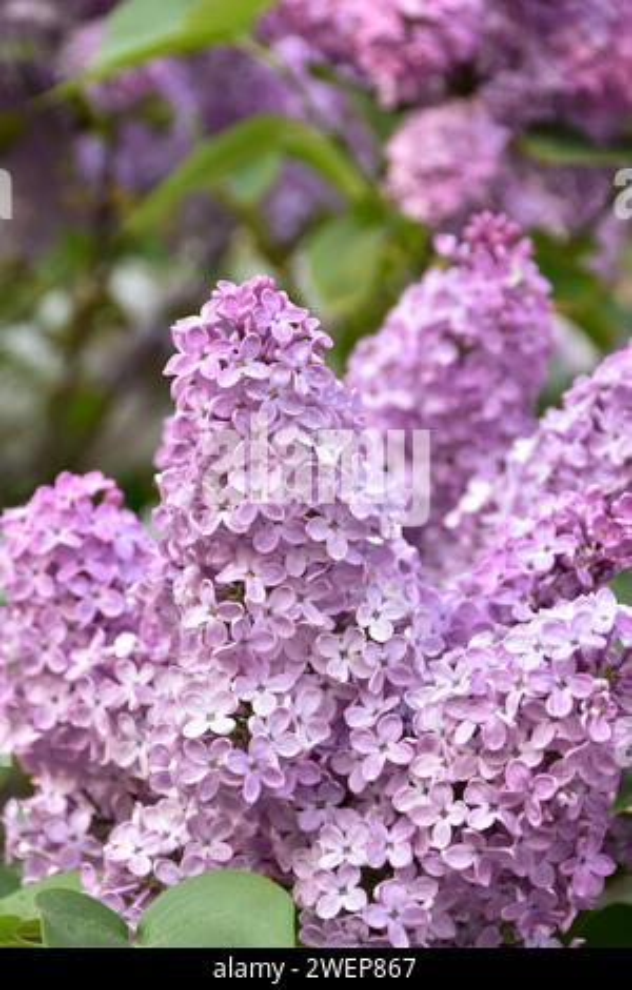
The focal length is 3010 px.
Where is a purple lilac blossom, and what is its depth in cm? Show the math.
Position in the image: (260, 597)
Edges: (243, 862), (281, 293)
Apparent span = √((281 - 243)² + (862 - 293)²) = 570 px
True span ≈ 13.2 cm
Distance from the camera = focal length × true span / apparent span = 3010 × 13.2 / 570 = 69.7 cm
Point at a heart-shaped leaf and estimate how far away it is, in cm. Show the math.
Position in the image: (220, 915)
Edges: (142, 919), (293, 908)
Apparent span = √((293 - 142)² + (919 - 908)²) = 151 px
True span ≈ 3.4 cm
Distance from the camera = focal length × true span / apparent span = 3010 × 3.4 / 151 = 67.8 cm
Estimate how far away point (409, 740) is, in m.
0.702
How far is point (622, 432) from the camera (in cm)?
76.2
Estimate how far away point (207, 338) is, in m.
0.694
